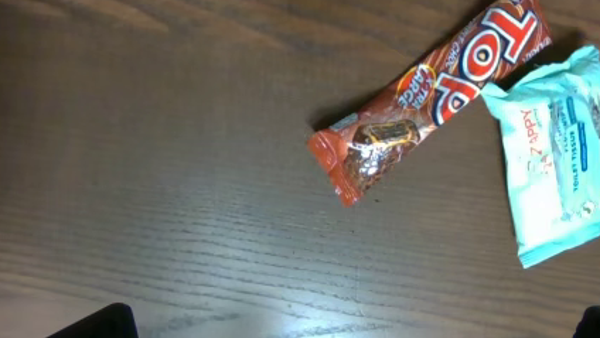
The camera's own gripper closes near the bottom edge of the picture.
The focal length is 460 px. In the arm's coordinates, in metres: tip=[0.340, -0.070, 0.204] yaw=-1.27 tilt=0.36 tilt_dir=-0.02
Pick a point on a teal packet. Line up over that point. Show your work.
Teal packet: pixel (552, 112)
Where the gripper would land: (313, 183)
Offset right in the picture ≈ 0.143 m
Offset up in the picture ≈ 0.049 m
Picture right, in the arm's axes = (cos(yaw), sin(yaw)) = (cos(-1.27), sin(-1.27)) = (0.296, -0.955)
Picture up, in the arm's axes = (-sin(yaw), cos(yaw)) = (0.955, 0.296)
Move = offset right * picture right + offset up * picture up = 0.143 * (0.296, -0.955) + 0.049 * (0.955, 0.296) = (0.089, -0.122) m
Target = tip + move = (0.340, -0.070) + (0.089, -0.122) = (0.429, -0.192) m
Distance to move = sqrt(0.089^2 + (-0.122)^2) = 0.151 m
Lined up before moving (within 0.02 m)? 0.151 >= 0.02, so no
